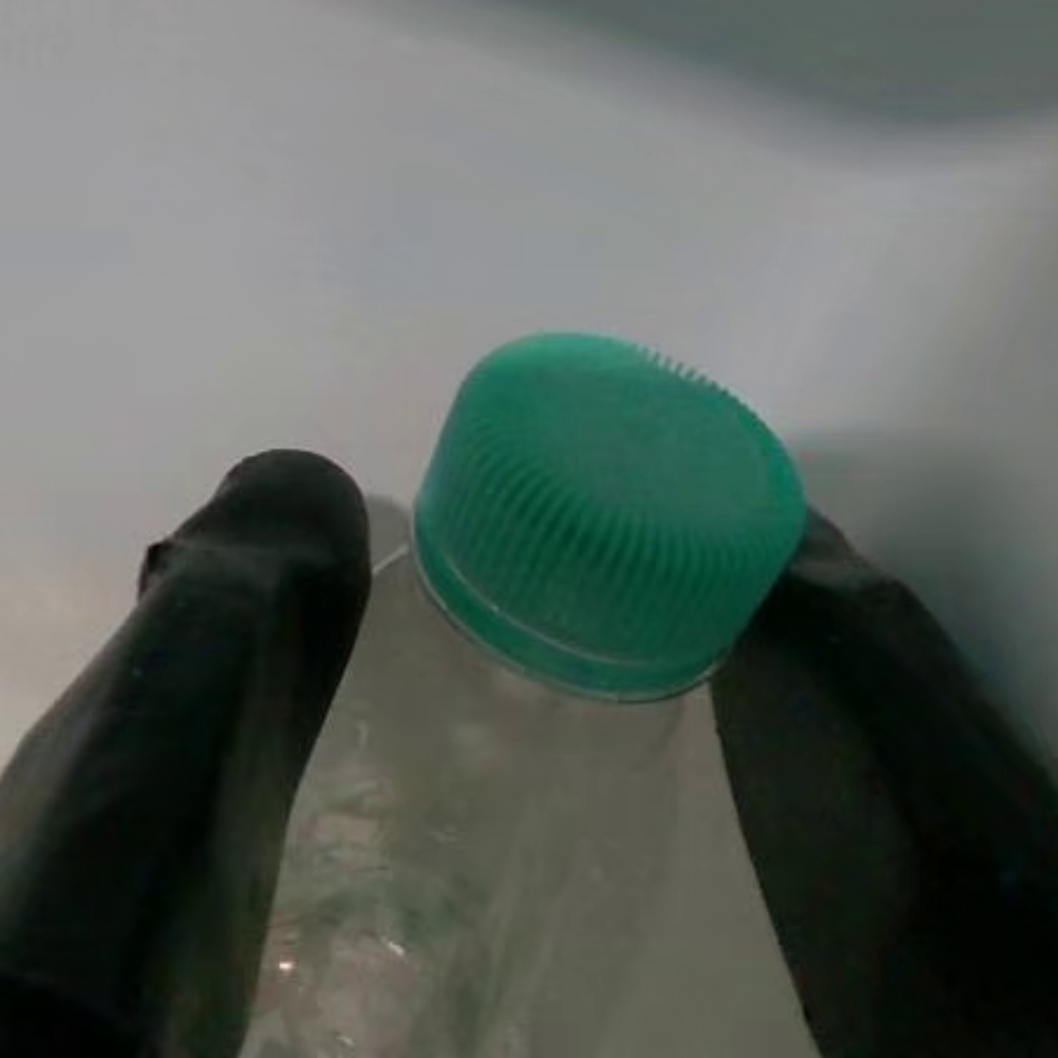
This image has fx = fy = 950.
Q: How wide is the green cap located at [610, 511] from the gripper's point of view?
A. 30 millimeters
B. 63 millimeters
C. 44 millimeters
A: A. 30 millimeters
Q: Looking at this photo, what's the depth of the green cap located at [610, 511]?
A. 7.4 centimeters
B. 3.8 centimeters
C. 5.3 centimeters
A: A. 7.4 centimeters
